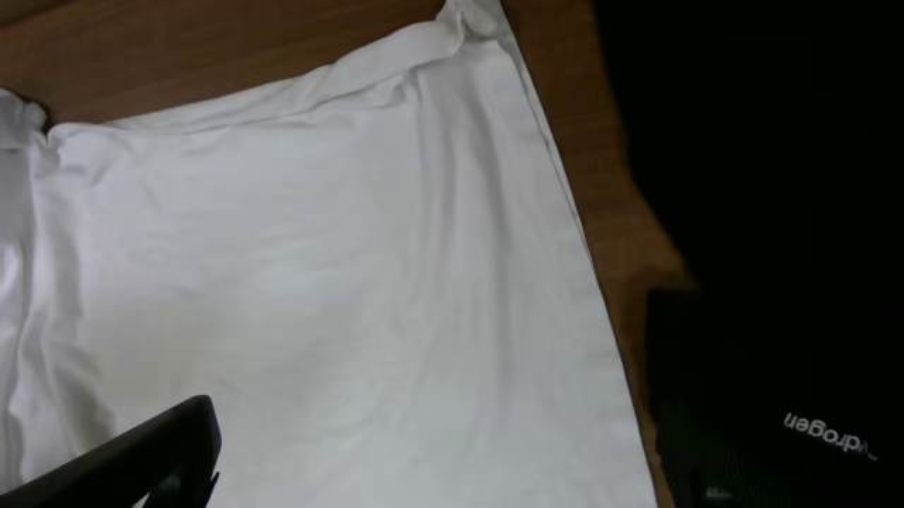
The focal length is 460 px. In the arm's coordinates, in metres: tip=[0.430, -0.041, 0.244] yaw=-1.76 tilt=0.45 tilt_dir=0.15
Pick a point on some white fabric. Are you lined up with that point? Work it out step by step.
White fabric: pixel (293, 249)
Where the gripper would land: (502, 297)
Error right in the image ~ -0.174 m
Error up in the image ~ 0.036 m
Image right, in the arm's axes = (cos(yaw), sin(yaw)) = (cos(-1.76), sin(-1.76)) = (-0.188, -0.982)
Image up, in the arm's axes = (-sin(yaw), cos(yaw)) = (0.982, -0.188)
Move = error right * image right + error up * image up = -0.174 * (-0.188, -0.982) + 0.036 * (0.982, -0.188) = (0.068, 0.164) m
Target = tip + move = (0.430, -0.041) + (0.068, 0.164) = (0.498, 0.123) m
Distance to move = sqrt(0.068**2 + 0.164**2) = 0.178 m
Lined up (within 0.02 m)? 0.178 >= 0.02, so no
